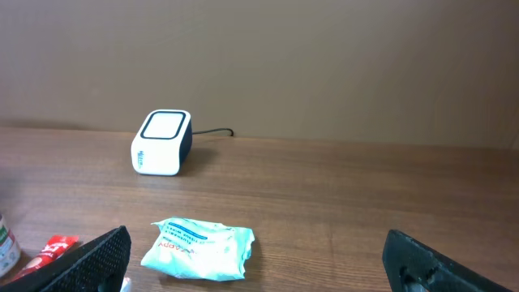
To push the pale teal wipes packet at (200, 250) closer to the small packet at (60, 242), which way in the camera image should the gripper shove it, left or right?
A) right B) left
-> B) left
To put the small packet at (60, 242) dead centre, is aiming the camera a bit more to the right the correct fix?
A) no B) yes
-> A) no
